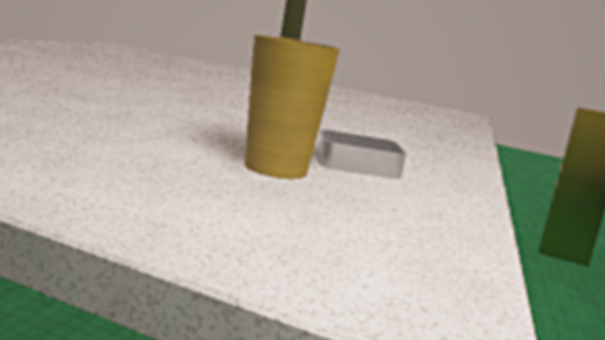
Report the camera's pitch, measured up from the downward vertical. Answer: 75 degrees
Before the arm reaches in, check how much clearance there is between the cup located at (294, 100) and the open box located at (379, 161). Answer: 2.0cm
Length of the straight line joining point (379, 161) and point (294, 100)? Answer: 9.9cm
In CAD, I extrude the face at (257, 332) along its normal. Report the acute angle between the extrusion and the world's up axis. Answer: 90 degrees
